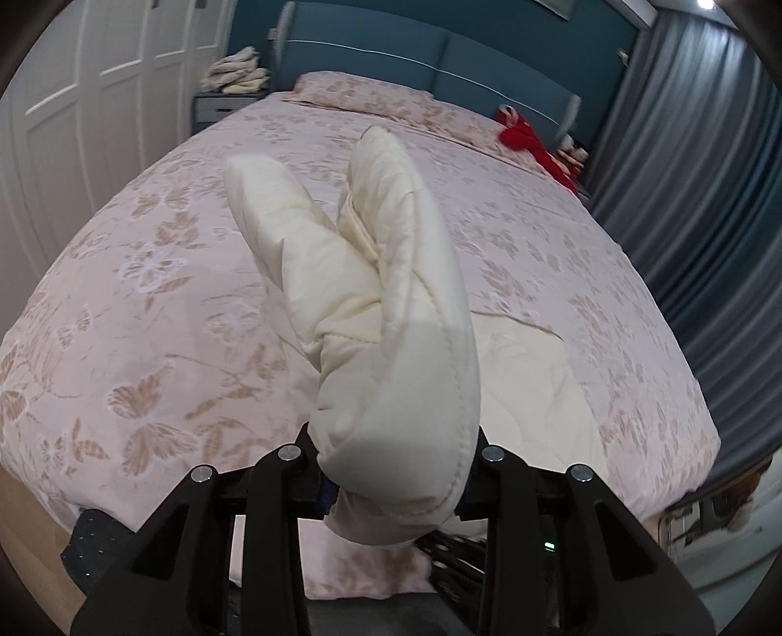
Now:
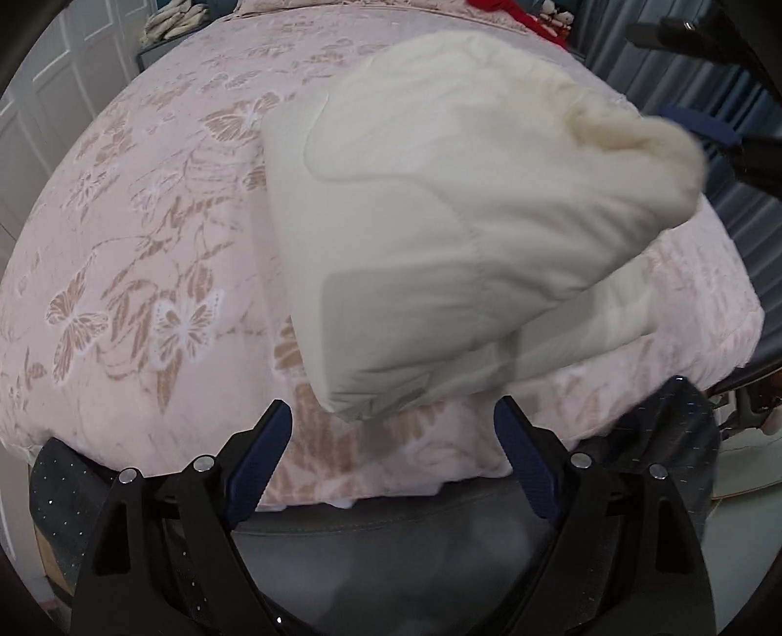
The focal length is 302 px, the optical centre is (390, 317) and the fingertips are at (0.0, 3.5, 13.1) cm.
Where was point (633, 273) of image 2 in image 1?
[593, 448]
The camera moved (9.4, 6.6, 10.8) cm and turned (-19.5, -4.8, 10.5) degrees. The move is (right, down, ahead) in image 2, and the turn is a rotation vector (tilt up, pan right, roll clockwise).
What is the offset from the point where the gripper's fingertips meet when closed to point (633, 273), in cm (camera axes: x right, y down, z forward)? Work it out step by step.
In image 1: (593, 448)
Lens distortion: too large to triangulate
Estimated depth: about 18.2 cm
Right of the camera: about 19.4 cm
Down from the camera: about -3.5 cm
Offset = (right, down, depth) - fingertips = (19.4, -3.5, 18.2) - (0.0, 3.5, 13.1) = (19.4, -7.0, 5.1) cm
If I closed now, would that point be between the fingertips? no
